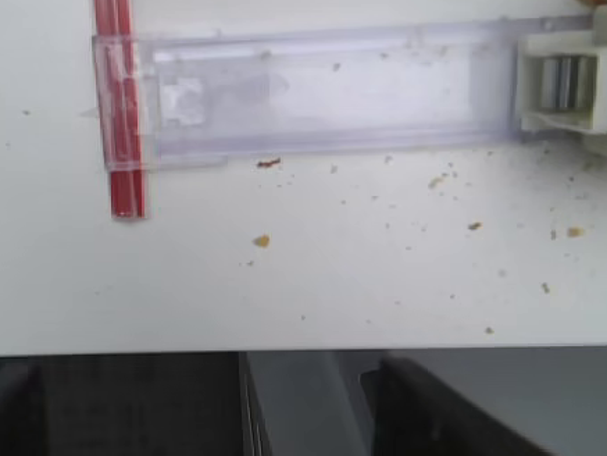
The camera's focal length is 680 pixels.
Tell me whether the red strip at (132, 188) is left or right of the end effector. Should be left.
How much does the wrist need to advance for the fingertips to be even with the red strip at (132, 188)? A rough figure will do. The red strip at (132, 188) is 10 cm ahead.
